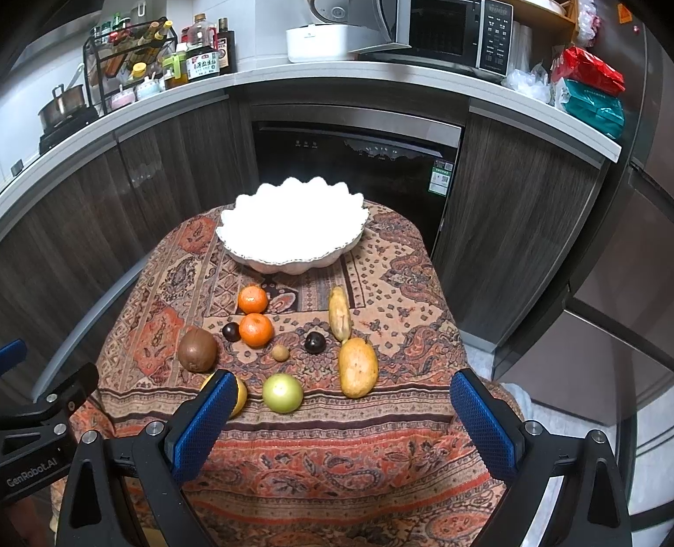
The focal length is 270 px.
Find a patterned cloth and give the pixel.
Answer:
[295, 434]

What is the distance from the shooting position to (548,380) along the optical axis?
584mm

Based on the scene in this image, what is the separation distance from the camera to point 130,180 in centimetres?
47.6

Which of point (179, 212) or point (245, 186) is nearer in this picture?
point (179, 212)

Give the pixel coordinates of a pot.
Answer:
(63, 107)

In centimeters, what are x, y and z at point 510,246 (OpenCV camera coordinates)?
(42.7, -7.5, 56.7)

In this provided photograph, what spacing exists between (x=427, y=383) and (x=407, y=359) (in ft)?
0.143

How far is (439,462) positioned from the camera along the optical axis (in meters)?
0.215

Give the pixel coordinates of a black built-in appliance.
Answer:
[357,167]

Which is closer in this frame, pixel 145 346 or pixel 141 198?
pixel 145 346

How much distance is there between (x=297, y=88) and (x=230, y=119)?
9.62 inches

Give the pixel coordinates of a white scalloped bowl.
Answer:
(292,254)

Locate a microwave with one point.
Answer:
(444, 32)

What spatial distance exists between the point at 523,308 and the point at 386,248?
49.0 cm

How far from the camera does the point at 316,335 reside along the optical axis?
1.154ft

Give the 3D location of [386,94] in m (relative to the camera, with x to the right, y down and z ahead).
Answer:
(0.105, -0.398, 0.491)

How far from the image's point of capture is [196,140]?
60.7cm

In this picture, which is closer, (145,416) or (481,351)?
(145,416)

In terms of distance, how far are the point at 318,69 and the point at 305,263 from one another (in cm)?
46.3

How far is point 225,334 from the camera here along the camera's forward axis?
1.171ft

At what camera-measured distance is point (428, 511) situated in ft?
0.547

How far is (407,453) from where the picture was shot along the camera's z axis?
251 millimetres
